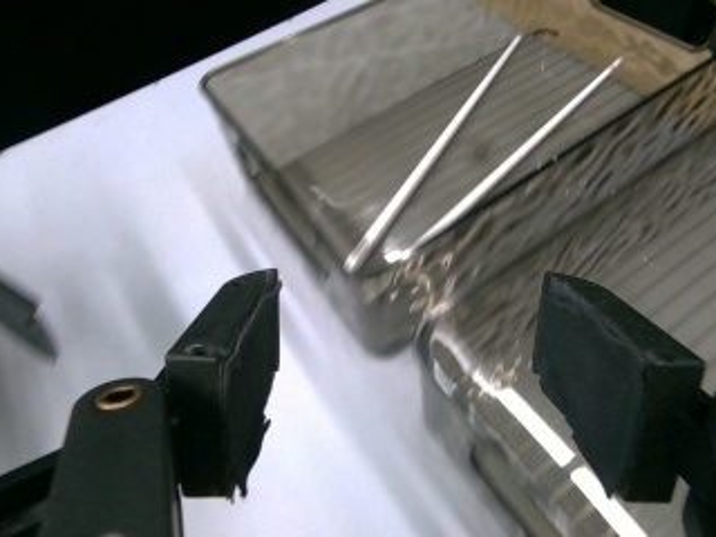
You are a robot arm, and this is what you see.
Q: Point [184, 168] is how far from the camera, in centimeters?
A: The camera is 32.9 centimeters from point [184, 168].
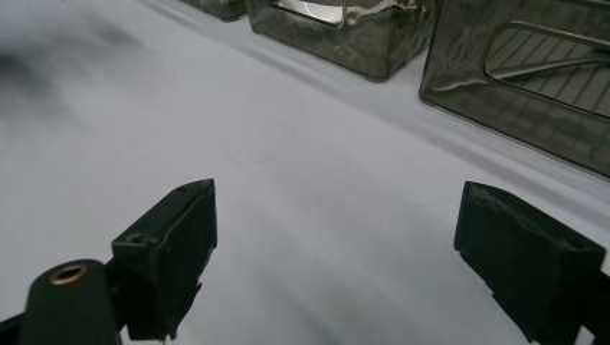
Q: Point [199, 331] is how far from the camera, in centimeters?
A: The camera is 12.5 centimeters from point [199, 331].
